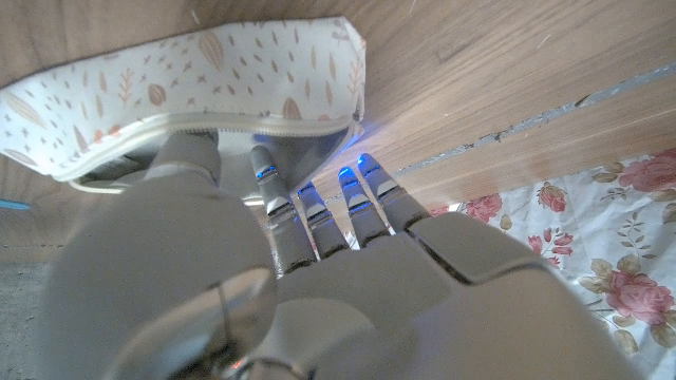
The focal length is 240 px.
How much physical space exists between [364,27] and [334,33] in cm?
2.3

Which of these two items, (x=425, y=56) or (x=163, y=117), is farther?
(x=425, y=56)

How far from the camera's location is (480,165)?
0.30m

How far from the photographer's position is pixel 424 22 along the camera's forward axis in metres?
0.11

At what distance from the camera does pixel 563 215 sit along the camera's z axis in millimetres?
373

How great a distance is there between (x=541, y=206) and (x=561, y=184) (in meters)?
0.04

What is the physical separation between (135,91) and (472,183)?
39.8cm

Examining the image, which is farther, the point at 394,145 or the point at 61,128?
the point at 394,145

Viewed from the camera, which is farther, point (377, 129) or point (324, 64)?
point (377, 129)

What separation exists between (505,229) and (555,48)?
0.36 meters

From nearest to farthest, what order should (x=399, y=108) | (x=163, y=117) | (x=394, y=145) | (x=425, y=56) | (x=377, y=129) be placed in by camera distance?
(x=163, y=117), (x=425, y=56), (x=399, y=108), (x=377, y=129), (x=394, y=145)

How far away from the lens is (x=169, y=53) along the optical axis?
94 millimetres

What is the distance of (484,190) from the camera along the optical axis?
1.347 ft

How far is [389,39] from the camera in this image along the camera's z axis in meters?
0.12

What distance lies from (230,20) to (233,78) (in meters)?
0.03

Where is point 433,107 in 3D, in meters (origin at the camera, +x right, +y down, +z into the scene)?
(0.075, -0.060, 0.176)

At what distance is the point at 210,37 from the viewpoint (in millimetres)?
91

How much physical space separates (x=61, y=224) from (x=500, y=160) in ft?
1.90

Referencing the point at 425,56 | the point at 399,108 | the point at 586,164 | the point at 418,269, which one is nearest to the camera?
the point at 418,269

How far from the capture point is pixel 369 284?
6.6 centimetres

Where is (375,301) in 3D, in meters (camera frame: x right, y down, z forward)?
(0.011, 0.025, 0.062)

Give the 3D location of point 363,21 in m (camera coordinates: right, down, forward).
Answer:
(0.014, -0.074, 0.109)

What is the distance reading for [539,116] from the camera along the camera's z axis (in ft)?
0.67
